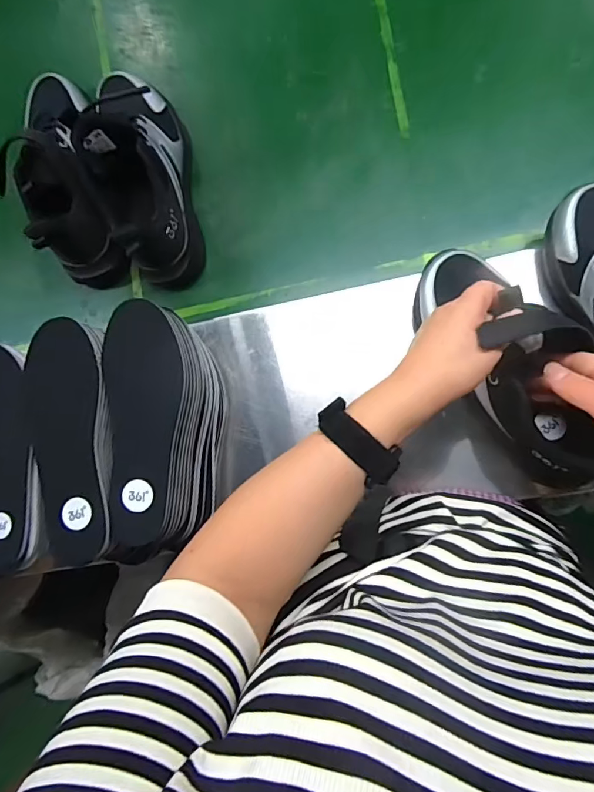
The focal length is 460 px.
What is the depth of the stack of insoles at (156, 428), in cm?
44.1
